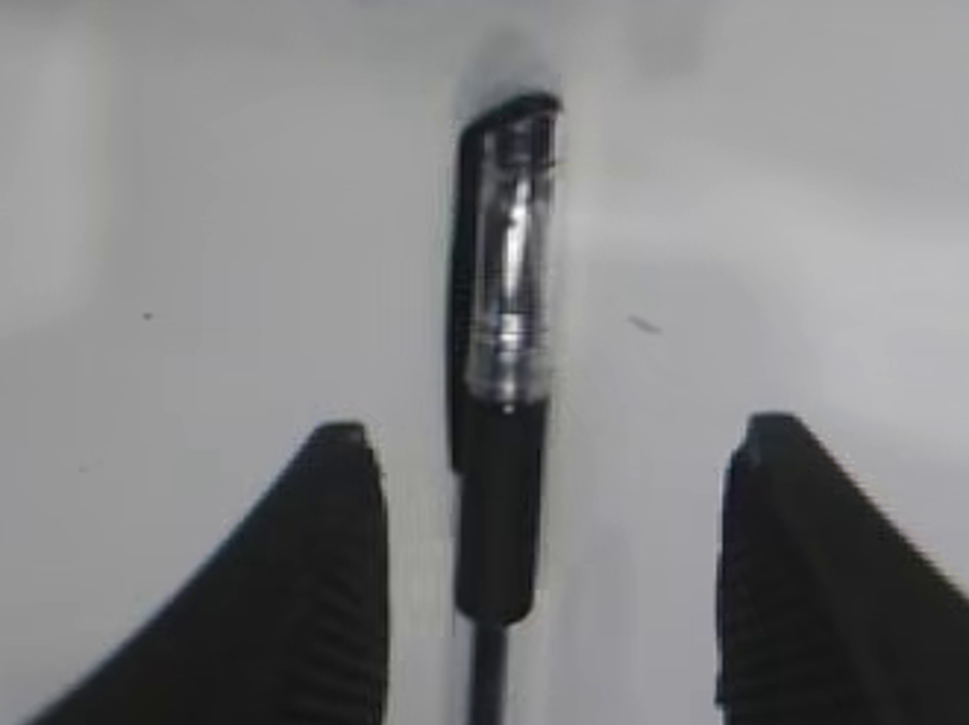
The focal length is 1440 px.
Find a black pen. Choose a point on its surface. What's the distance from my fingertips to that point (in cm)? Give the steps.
Where the fingertips would meet: pixel (541, 459), depth: about 12.1 cm
Black pen: pixel (506, 154), depth: about 16.4 cm
Ahead = object depth - fingertip depth = 16.4 - 12.1 = 4.3 cm
Right of the fingertips: about -0.4 cm
Down from the fingertips: about -2.6 cm
Distance = sqrt(ahead^2 + right^2 + down^2) = sqrt(4.3^2 + (-0.4)^2 + (-2.6)^2) = 5.0 cm
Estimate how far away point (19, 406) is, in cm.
20.6
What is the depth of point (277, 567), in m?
0.09
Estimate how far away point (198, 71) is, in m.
0.18
